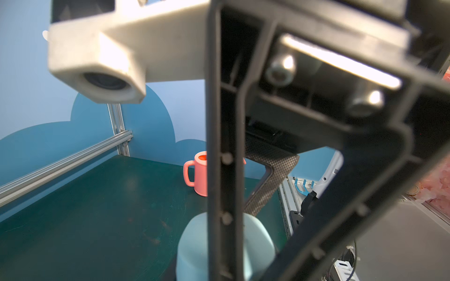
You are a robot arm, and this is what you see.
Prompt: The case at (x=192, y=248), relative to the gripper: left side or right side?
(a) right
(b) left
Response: b

